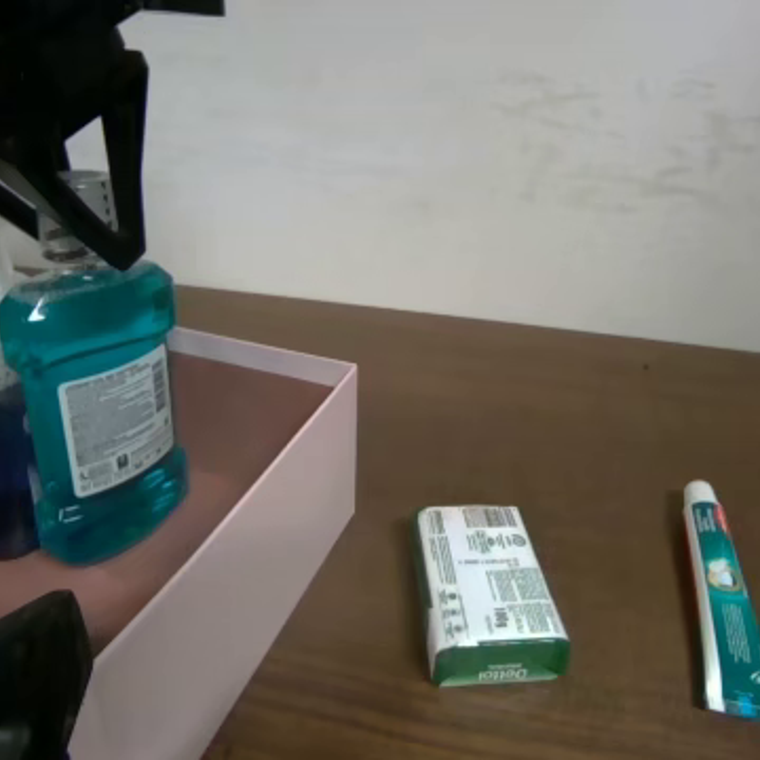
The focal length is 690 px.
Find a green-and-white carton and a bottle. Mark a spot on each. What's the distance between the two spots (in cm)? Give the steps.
Green-and-white carton: at (495, 625), depth ~ 28.1 cm
Bottle: at (87, 317), depth ~ 27.7 cm
Difference across the image ~ 20.8 cm
Depth difference = 28.1 - 27.7 = 0.4 cm
Straight-line distance = sqrt(difference across the image**2 + depth difference**2) = sqrt(20.8**2 + 0.4**2) = 20.8 cm
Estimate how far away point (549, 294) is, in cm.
61.6
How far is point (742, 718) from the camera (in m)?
0.280
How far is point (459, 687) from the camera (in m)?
0.286
